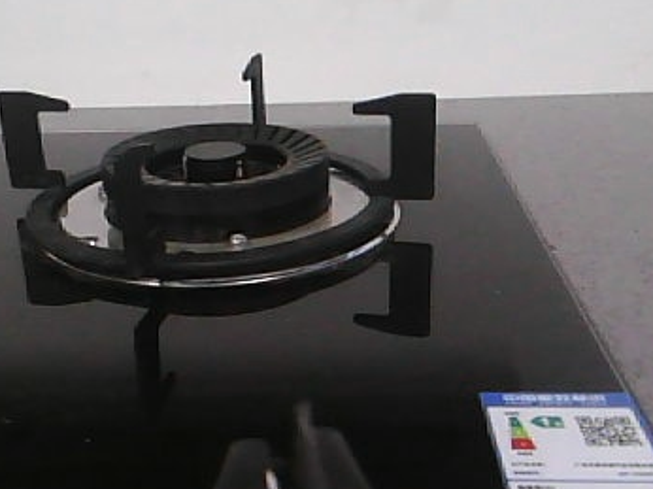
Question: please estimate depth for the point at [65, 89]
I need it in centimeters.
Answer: 72.6

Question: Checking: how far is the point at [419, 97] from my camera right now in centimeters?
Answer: 41.0

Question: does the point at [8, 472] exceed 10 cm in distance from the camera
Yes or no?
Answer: yes

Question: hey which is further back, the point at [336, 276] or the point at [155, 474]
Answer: point at [336, 276]

